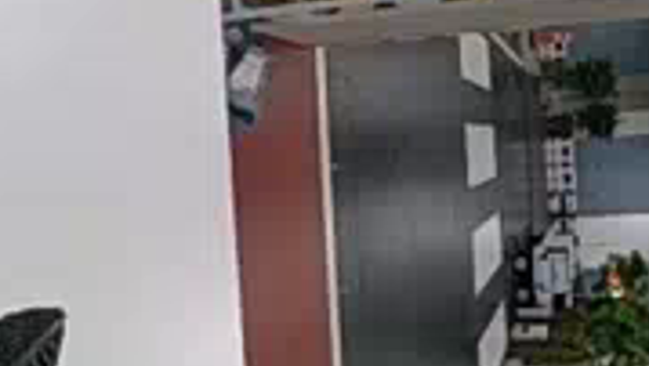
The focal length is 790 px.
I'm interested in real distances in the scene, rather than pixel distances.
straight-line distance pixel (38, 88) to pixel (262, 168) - 2.26 m.
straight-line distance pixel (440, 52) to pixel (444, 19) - 3.26 m.
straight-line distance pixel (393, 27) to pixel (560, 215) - 6.57 m.
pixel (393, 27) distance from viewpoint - 2.64 m.
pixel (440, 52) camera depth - 5.79 m.
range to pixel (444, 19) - 2.59 m.
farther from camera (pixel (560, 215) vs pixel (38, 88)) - Pixel (560, 215).
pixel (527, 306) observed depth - 8.54 m.
